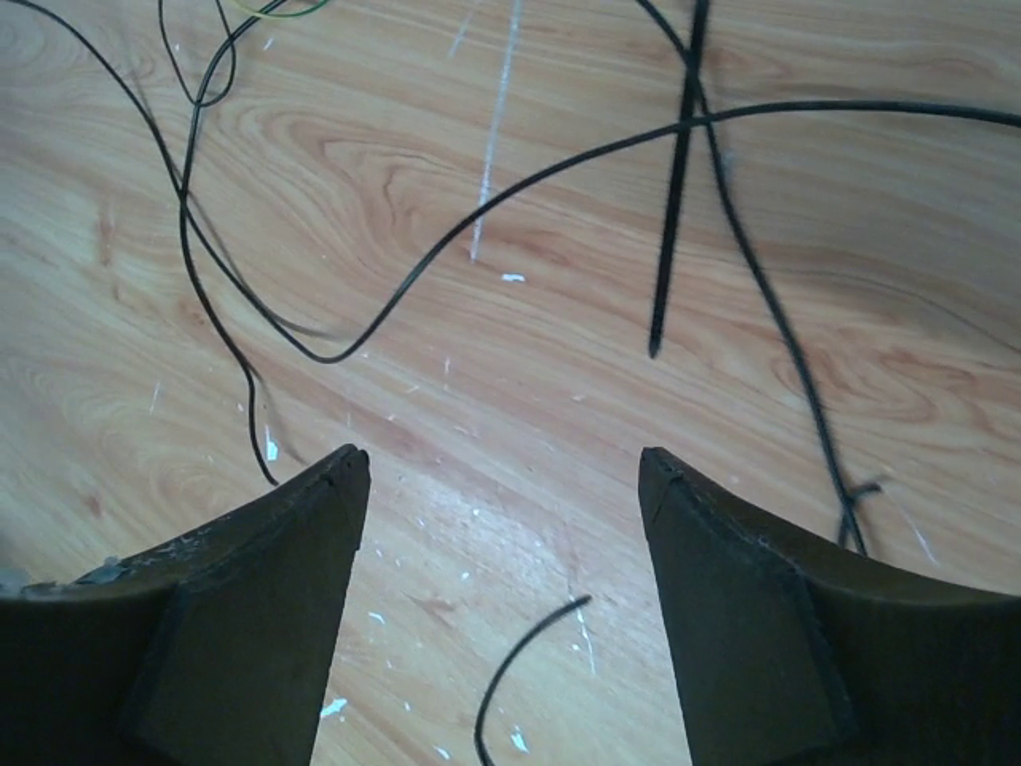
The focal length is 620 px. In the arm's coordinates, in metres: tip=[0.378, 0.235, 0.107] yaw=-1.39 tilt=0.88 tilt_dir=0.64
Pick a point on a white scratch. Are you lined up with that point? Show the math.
White scratch: pixel (508, 55)
Where the gripper would land if lowered vertically: (604, 409)
Error right in the image ≈ -0.039 m
Error up in the image ≈ 0.131 m
Image right, in the arm's axes = (cos(yaw), sin(yaw)) = (cos(-1.39), sin(-1.39)) = (0.180, -0.984)
Image up, in the arm's axes = (-sin(yaw), cos(yaw)) = (0.984, 0.180)
Move = error right · image right + error up · image up = -0.039 · (0.180, -0.984) + 0.131 · (0.984, 0.180) = (0.122, 0.062) m
Goal = tip + move = (0.378, 0.235) + (0.122, 0.062) = (0.500, 0.297) m
Distance to move = √(0.122² + 0.062²) = 0.137 m
Lined up (within 0.02 m)? 0.137 ≥ 0.02, so no
